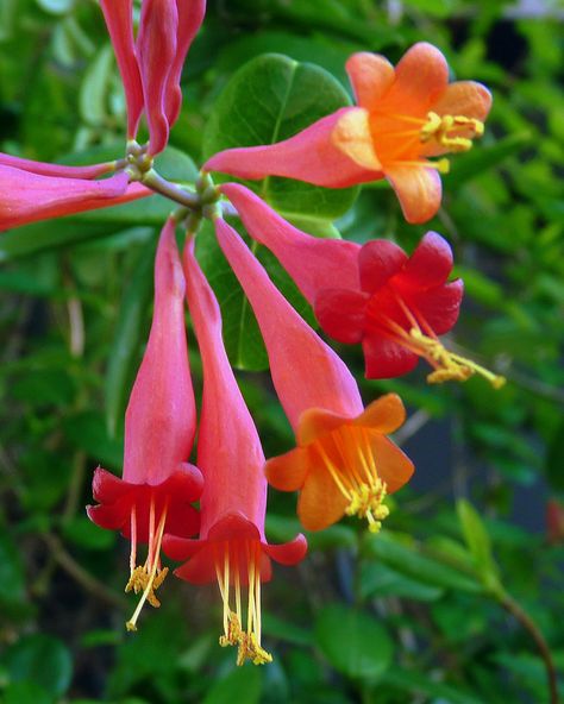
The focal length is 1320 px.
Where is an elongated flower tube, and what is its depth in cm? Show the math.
Pixel: (227, 488)
Edge pixels: (192, 242), (249, 659)
Span in the image = √((249 - 192)² + (659 - 242)²) = 421 px
Physical span ≈ 5.9 cm
Distance from the camera = focal length × physical span / span in the image = 1320 × 5.9 / 421 = 18.5 cm
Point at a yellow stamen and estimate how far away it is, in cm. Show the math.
Pixel: (149, 569)
Edge pixels: (136, 629), (154, 500)
Span in the image = √((154 - 136)² + (629 - 500)²) = 130 px
Physical span ≈ 1.8 cm
Distance from the camera = focal length × physical span / span in the image = 1320 × 1.8 / 130 = 18.3 cm
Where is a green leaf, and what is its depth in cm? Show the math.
Pixel: (127, 339)
Edge pixels: (111, 437), (146, 246)
Span in the image = √((146 - 111)² + (437 - 246)²) = 194 px
Physical span ≈ 3.5 cm
Distance from the camera = focal length × physical span / span in the image = 1320 × 3.5 / 194 = 23.8 cm
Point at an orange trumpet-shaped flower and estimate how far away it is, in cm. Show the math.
Pixel: (320, 412)
Edge pixels: (220, 219), (375, 530)
Span in the image = √((375 - 220)² + (530 - 219)²) = 347 px
Physical span ≈ 4.8 cm
Distance from the camera = focal length × physical span / span in the image = 1320 × 4.8 / 347 = 18.3 cm
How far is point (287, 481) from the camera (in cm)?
17.4
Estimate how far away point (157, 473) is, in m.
0.179
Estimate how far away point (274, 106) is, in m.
0.219
